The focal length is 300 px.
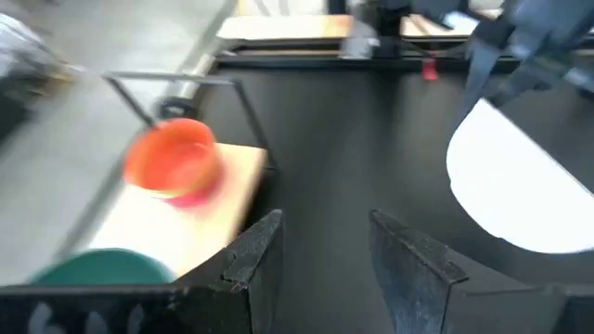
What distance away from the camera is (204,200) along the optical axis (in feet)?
1.40

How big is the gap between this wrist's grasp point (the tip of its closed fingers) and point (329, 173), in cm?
35.6

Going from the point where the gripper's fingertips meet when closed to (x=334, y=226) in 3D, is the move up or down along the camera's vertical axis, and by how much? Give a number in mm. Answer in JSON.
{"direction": "down", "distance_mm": 59}

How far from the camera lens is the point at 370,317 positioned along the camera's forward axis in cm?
34.2

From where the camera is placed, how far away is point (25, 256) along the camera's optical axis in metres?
1.51

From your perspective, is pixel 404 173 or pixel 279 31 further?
pixel 279 31

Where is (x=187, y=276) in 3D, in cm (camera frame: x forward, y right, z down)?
(6.2, -2.3, 2.2)

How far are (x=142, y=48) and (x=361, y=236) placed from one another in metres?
2.55

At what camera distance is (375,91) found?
0.54 meters

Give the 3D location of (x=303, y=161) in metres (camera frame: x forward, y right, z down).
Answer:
(0.488, 0.005, -0.012)

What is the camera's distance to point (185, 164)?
44.1cm

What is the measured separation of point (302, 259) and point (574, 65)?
12.94 inches

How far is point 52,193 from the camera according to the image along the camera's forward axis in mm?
1707

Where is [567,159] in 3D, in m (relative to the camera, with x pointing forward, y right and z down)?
(0.406, 0.366, -0.014)

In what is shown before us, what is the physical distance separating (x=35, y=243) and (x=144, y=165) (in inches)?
65.44

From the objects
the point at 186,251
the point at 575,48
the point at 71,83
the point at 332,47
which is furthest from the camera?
the point at 71,83

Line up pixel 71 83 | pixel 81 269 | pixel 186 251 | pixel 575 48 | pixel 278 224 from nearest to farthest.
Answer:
pixel 278 224
pixel 575 48
pixel 81 269
pixel 186 251
pixel 71 83

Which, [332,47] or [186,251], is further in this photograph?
[332,47]

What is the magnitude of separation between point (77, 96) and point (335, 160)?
2423 mm

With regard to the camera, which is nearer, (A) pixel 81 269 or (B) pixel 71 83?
(A) pixel 81 269

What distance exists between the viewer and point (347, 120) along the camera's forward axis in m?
0.52

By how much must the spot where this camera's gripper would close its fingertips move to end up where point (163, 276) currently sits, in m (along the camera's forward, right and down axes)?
(0.165, -0.135, 0.080)

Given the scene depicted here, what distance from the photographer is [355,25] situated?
59.9cm

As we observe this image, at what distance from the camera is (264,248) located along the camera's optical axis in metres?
0.07

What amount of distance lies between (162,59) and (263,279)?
2495mm

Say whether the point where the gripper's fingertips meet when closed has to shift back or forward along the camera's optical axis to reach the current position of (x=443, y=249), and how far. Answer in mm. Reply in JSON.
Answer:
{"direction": "back", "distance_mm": 36}

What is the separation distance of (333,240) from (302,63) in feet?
1.25
